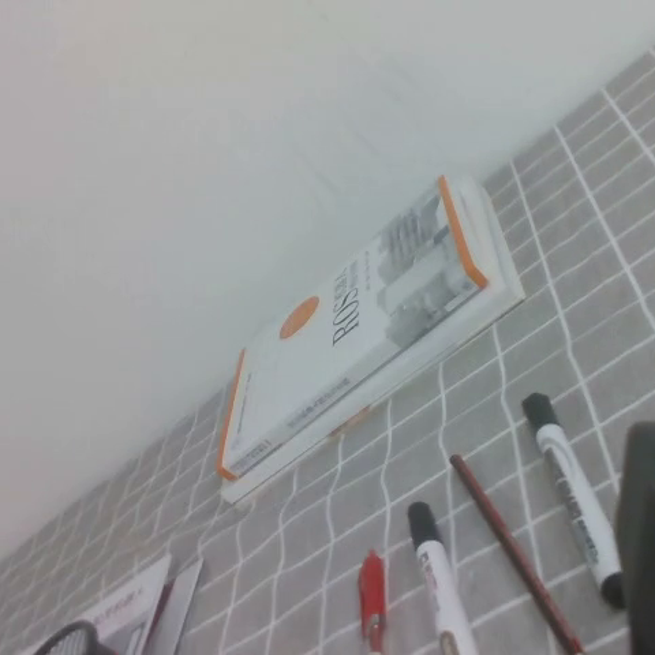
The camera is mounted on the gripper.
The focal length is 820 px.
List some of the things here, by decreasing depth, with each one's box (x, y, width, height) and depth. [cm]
- white book: [22, 554, 150, 101]; 60.7 cm
- white book: [218, 177, 305, 325]; 59.3 cm
- red pen: [359, 550, 27, 105]; 46.1 cm

